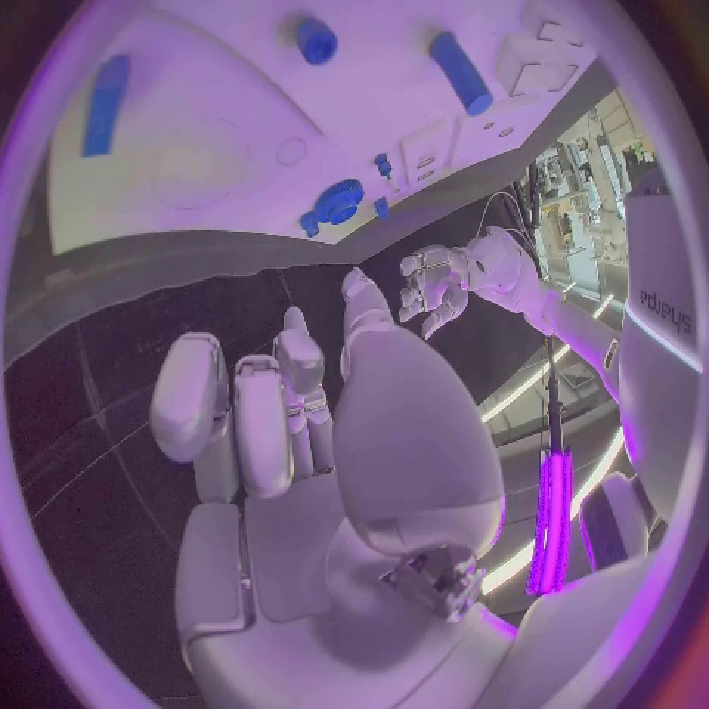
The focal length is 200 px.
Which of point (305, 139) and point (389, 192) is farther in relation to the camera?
point (389, 192)

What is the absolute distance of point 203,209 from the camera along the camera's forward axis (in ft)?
0.344

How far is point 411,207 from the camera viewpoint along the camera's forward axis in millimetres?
353

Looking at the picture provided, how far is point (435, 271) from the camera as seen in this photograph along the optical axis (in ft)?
0.942

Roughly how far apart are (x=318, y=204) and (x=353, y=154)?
5.8 cm

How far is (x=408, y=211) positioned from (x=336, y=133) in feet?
1.062

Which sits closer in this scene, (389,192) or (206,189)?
(206,189)

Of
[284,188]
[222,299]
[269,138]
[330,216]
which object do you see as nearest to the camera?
[269,138]

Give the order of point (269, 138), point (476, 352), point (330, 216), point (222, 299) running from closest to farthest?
point (269, 138) < point (330, 216) < point (222, 299) < point (476, 352)

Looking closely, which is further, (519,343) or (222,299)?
(519,343)

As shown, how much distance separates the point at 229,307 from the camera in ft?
2.197

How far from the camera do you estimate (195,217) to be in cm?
10.7

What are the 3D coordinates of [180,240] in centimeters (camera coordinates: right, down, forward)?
(-14.0, -7.7, 12.2)

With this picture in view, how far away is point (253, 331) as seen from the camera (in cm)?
75.0

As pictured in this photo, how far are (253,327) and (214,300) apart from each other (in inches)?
7.00

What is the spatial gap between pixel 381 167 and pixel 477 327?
1183 mm

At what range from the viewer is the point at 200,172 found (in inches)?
3.06

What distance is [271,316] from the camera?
81.5 cm

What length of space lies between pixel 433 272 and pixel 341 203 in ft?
0.591

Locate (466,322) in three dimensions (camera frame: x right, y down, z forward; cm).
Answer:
(69.0, -14.8, 104.9)

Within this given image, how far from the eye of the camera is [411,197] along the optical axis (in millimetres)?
295

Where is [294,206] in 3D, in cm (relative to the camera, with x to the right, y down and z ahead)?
(-5.3, -11.7, 17.3)

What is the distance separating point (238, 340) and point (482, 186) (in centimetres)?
87.4
